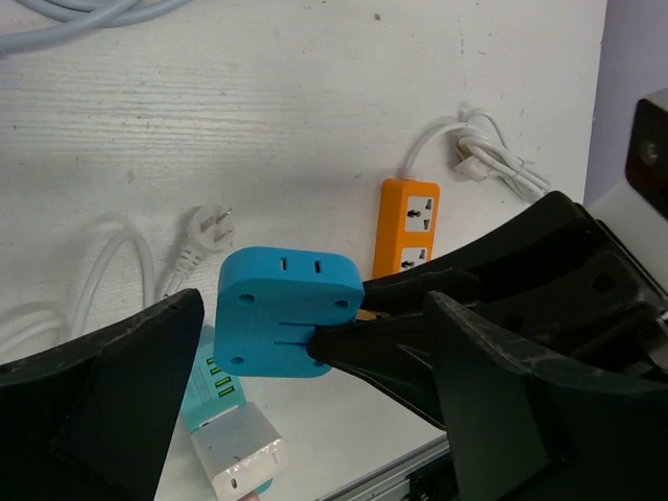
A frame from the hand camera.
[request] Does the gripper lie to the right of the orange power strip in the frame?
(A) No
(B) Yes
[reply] (A)
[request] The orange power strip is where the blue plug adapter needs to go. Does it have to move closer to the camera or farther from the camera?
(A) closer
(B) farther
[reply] (B)
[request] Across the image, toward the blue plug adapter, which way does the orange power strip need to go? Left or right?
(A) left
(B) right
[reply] (A)
